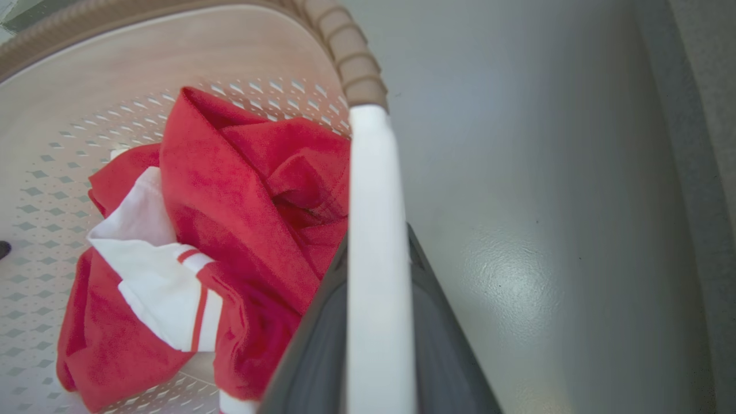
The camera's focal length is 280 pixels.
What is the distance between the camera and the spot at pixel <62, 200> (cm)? I'd say 20.4 cm.
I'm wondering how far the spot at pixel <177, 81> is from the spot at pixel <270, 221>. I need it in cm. That's roughly 10.2 cm.
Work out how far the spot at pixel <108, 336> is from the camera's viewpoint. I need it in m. 0.179 m, roughly.
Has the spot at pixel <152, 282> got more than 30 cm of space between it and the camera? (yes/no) No.
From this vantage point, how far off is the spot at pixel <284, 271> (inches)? 5.3 in or so.
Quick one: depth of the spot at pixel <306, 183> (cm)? Its depth is about 15.8 cm.
